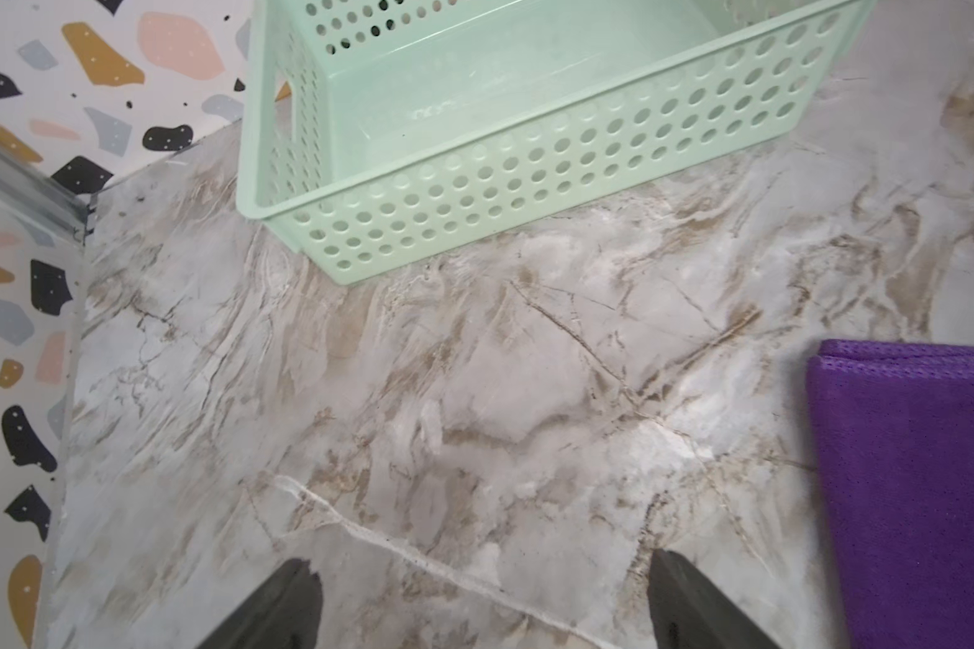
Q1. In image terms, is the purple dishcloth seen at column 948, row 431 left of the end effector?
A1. No.

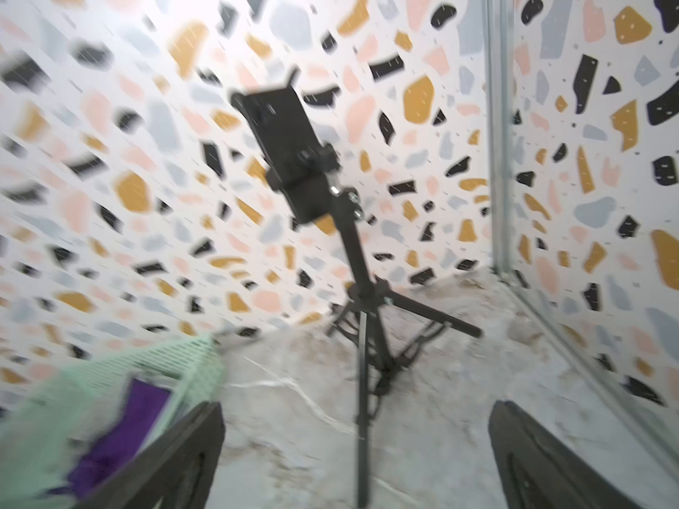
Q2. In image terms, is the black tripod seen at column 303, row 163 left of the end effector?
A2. Yes.

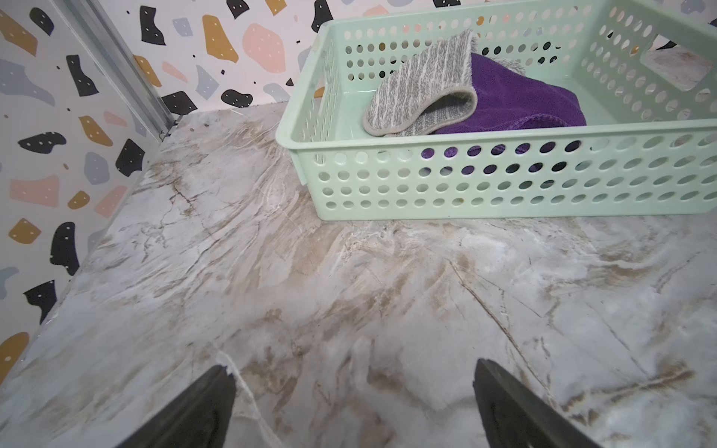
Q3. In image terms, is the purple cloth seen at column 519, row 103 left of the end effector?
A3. No.

